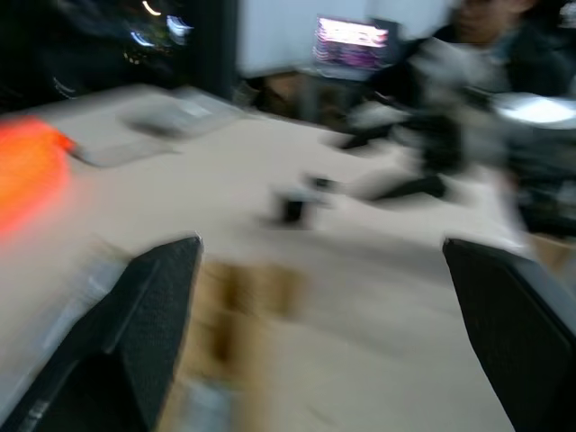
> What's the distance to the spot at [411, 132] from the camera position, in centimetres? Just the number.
31.9
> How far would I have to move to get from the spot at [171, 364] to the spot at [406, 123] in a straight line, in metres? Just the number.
0.301
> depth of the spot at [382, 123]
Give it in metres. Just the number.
0.332
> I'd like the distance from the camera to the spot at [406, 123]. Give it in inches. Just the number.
12.6
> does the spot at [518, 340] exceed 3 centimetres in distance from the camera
Yes.
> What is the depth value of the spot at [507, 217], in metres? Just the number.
0.500
